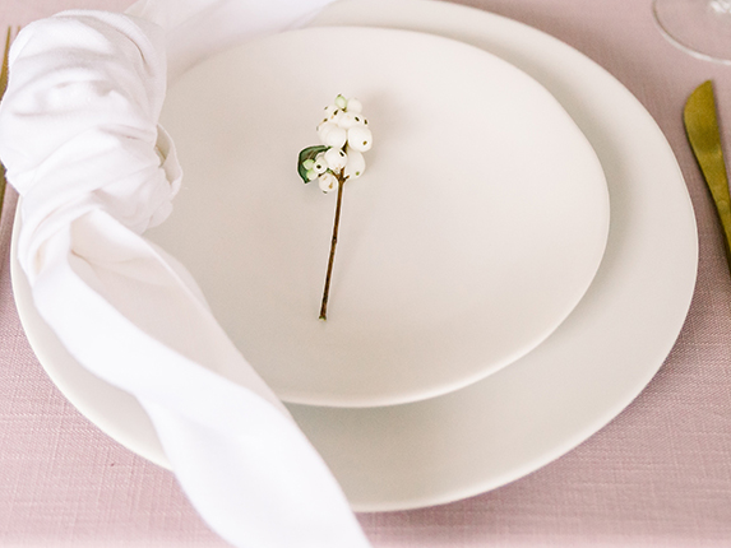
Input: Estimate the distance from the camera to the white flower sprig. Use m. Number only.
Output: 0.606
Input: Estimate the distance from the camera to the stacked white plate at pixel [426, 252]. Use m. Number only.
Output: 0.601
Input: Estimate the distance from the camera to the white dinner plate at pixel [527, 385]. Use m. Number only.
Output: 0.553
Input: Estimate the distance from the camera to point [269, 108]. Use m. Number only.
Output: 0.649
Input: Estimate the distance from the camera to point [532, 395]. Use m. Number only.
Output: 0.550
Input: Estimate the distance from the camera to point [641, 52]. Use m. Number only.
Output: 0.716
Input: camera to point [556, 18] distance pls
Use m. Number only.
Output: 0.737
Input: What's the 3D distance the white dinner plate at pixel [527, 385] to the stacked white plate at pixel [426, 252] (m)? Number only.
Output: 0.076
